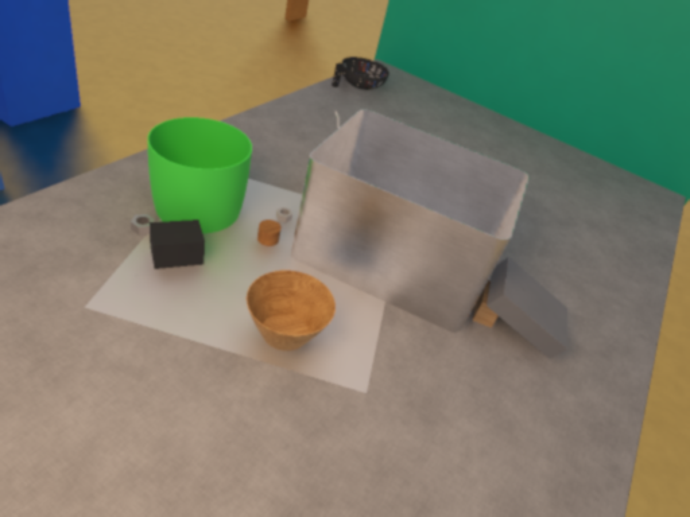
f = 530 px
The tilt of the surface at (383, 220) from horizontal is 90 deg.
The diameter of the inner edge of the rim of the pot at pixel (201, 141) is 0.157 m.
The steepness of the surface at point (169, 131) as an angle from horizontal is 90 deg.
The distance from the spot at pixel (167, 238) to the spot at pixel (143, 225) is 0.083 m.
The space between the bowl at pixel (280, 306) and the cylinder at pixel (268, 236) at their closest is 0.134 m.
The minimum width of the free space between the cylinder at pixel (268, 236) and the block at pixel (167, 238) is 0.098 m.
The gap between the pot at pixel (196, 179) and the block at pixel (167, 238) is 0.015 m.
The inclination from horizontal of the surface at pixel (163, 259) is 90 deg.
